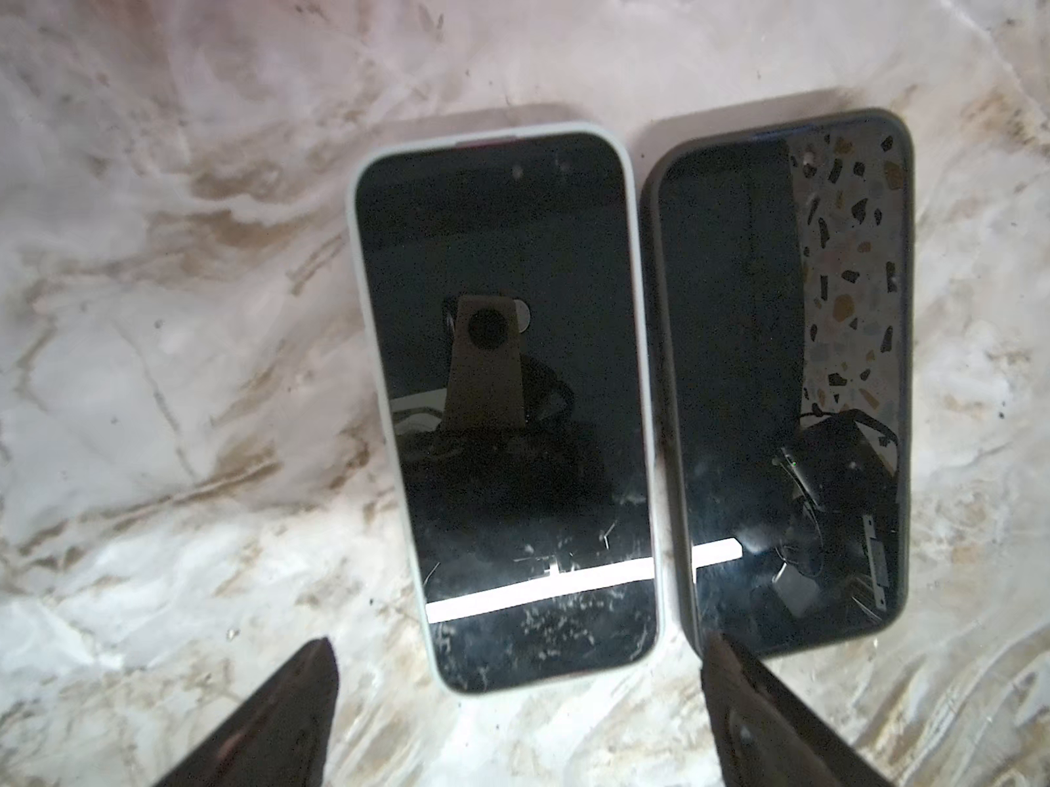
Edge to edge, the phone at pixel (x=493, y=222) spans 7.4 cm.
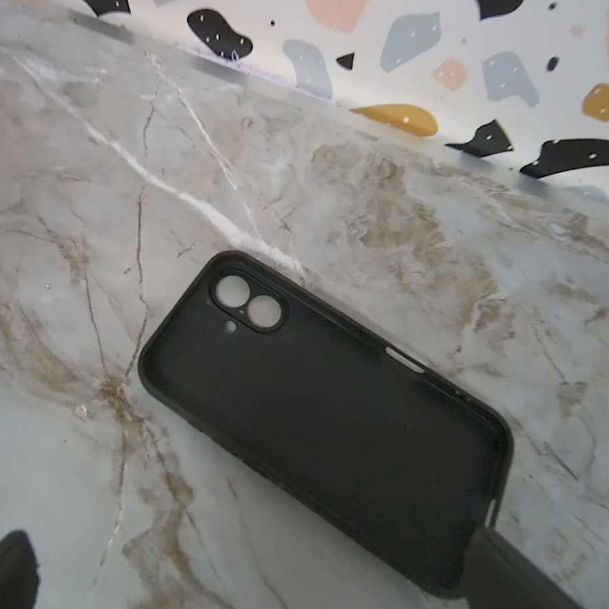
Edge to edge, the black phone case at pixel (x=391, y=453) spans 7.6 cm.
